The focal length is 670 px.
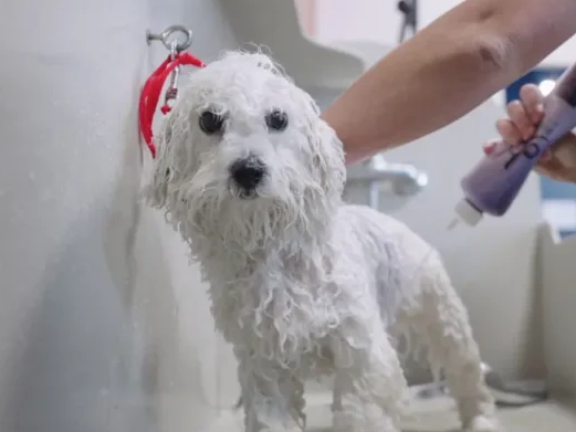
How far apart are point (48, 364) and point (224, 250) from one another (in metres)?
0.16

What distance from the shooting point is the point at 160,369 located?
682 mm

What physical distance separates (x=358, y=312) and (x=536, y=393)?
1.92ft

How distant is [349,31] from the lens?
1.42 m

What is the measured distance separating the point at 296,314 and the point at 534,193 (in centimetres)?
84

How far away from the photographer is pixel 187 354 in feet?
2.56

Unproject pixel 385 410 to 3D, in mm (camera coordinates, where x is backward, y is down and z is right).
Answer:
(-585, 171, 86)

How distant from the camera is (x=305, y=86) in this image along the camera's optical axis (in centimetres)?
106

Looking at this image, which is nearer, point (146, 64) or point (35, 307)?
point (35, 307)

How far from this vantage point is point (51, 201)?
0.46 meters

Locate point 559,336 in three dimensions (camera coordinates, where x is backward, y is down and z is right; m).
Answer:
(-1.03, 0.19, 0.44)

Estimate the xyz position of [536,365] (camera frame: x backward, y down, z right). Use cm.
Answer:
(-113, 26, 44)

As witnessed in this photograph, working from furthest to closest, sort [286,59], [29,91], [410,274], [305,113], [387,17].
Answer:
1. [387,17]
2. [286,59]
3. [410,274]
4. [305,113]
5. [29,91]

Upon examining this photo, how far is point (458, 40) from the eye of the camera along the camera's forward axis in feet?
1.62

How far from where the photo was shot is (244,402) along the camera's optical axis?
592 mm

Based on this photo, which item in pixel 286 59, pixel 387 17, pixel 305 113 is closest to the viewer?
pixel 305 113

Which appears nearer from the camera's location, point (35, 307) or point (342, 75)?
point (35, 307)

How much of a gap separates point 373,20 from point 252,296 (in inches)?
38.0

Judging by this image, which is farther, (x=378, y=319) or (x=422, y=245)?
(x=422, y=245)

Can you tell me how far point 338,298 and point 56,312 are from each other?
22 centimetres

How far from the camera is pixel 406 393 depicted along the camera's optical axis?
2.09 feet

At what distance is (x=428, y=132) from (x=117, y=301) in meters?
0.29

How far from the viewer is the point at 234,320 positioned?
1.89 feet
